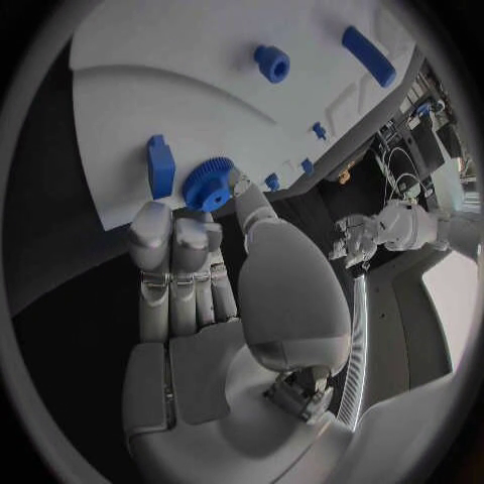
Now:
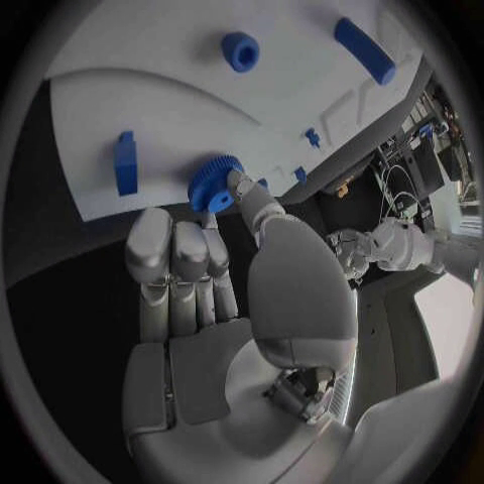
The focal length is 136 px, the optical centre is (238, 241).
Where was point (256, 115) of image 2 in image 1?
[271, 115]
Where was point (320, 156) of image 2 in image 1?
[324, 147]
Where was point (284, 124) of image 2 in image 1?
[295, 121]
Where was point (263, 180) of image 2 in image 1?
[273, 175]
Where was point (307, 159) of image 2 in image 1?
[313, 151]
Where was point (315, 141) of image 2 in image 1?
[321, 134]
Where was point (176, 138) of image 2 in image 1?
[201, 141]
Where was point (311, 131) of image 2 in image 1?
[317, 125]
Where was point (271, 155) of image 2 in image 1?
[282, 151]
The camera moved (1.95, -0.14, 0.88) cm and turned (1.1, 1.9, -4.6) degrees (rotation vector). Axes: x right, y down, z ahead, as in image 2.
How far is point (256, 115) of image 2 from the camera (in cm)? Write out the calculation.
Match in image 1: (271, 115)
Lens distortion: too large to triangulate
Estimated depth ≈ 9.9 cm
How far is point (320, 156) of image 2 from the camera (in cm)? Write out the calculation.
Match in image 1: (324, 147)
Lens distortion: too large to triangulate
Estimated depth ≈ 23.4 cm
